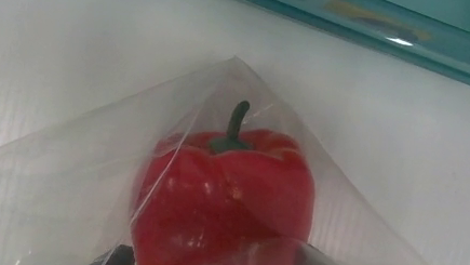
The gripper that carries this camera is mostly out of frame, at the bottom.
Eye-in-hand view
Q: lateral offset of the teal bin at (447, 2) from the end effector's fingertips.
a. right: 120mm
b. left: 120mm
a
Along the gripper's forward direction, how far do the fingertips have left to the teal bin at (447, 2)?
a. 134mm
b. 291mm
a
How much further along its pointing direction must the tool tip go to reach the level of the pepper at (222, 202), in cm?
0.8cm.
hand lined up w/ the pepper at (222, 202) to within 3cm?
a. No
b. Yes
b
